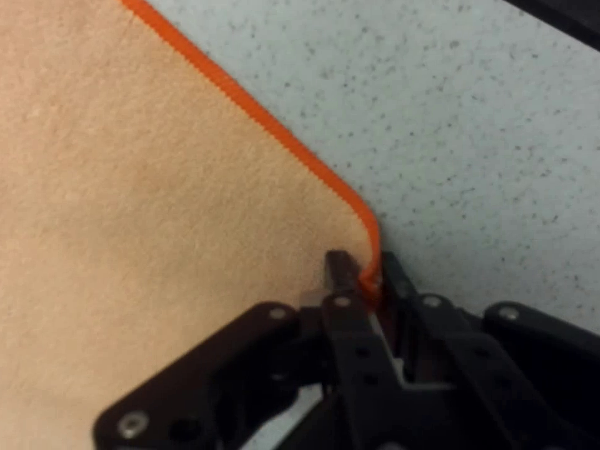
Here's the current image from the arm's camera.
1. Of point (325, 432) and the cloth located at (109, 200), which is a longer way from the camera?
The cloth located at (109, 200).
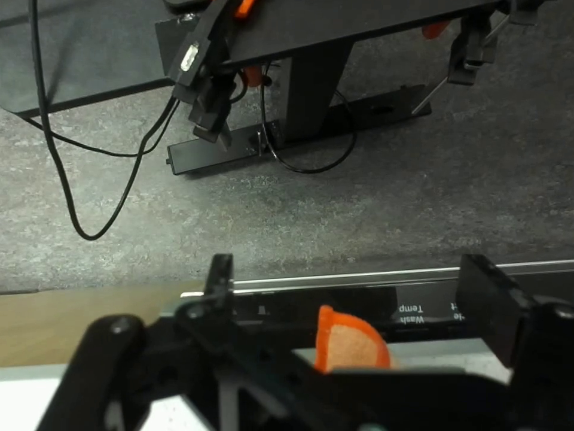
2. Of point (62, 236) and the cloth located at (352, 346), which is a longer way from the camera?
Point (62, 236).
